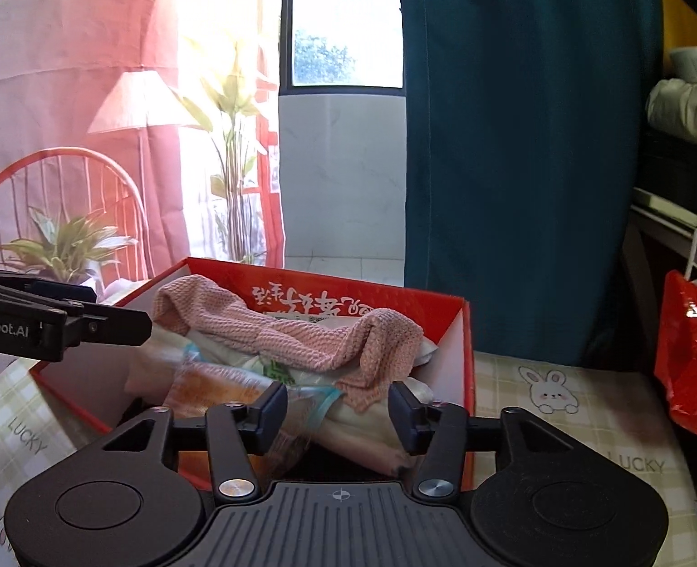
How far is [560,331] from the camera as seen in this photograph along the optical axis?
0.387 m

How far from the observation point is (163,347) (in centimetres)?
23.5

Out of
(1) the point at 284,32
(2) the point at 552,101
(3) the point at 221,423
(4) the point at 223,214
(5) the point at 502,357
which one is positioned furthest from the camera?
(1) the point at 284,32

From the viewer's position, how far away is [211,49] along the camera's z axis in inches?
23.93

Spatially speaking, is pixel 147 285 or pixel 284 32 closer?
pixel 147 285

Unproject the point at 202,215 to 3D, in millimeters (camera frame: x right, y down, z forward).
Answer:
(-344, -167, 745)

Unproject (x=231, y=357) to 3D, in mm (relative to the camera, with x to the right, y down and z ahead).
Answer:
(-88, 55, 241)

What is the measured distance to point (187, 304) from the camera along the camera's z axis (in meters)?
0.264

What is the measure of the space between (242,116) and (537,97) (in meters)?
0.732

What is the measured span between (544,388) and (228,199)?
798mm

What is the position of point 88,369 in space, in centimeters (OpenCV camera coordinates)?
(-22.0, 6.8, 21.8)

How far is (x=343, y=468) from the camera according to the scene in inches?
7.58

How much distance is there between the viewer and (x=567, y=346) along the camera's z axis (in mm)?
391

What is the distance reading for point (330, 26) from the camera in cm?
160.5

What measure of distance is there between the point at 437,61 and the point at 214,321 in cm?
36.1

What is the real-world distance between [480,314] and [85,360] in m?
0.451

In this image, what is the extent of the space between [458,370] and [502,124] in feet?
0.885

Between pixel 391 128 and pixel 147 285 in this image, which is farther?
pixel 391 128

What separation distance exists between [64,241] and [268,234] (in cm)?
63.4

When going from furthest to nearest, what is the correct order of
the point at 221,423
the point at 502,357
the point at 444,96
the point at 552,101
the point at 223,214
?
the point at 223,214 > the point at 502,357 > the point at 444,96 > the point at 552,101 > the point at 221,423

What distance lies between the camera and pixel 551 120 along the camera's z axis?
28.2cm

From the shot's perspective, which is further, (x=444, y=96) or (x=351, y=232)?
(x=351, y=232)

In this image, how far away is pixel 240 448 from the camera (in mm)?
69
